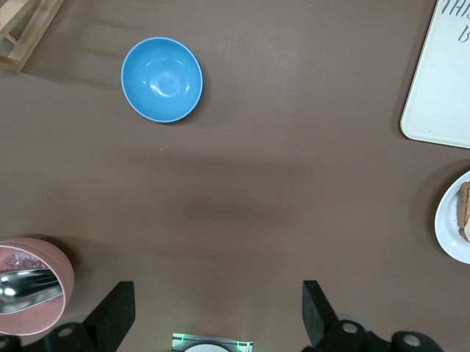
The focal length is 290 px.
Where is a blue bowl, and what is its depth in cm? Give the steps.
Pixel: (160, 73)
Endpoints: (161, 37), (161, 122)
Apparent size = 122 - 37 = 85 px
True size ≈ 13.4 cm
Depth = focal length · true size / apparent size = 290 · 13.4 / 85 = 45.7 cm
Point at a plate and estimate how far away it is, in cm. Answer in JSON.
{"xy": [456, 246], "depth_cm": 59.0}
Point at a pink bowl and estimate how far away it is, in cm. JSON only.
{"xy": [38, 318], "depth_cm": 56.8}
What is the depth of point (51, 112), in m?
0.526
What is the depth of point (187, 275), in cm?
62.0
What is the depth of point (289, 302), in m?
0.640
